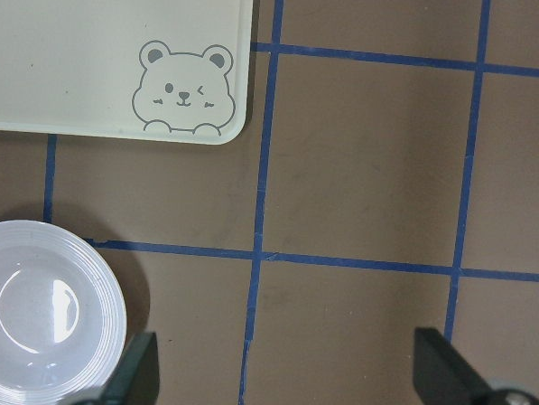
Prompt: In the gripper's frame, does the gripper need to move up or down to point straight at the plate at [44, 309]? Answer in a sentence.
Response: Go down.

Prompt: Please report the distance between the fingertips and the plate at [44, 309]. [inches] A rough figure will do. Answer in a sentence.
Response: I estimate 17 in.

